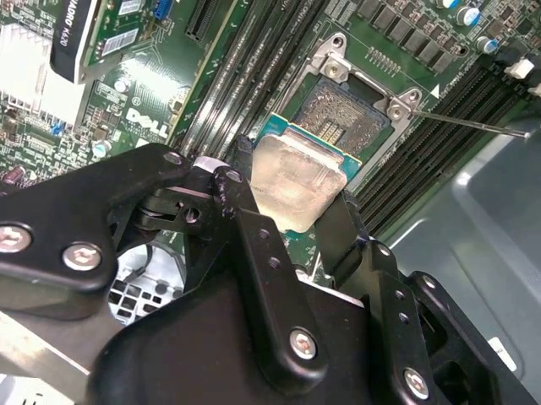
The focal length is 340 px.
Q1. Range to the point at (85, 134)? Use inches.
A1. 8 inches

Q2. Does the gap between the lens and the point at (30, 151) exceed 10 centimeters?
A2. yes

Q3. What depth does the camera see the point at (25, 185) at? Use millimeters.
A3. 230 millimeters

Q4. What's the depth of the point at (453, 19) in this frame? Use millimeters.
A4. 172 millimeters

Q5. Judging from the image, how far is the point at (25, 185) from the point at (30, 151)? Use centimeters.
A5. 3 centimeters

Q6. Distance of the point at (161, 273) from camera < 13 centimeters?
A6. no

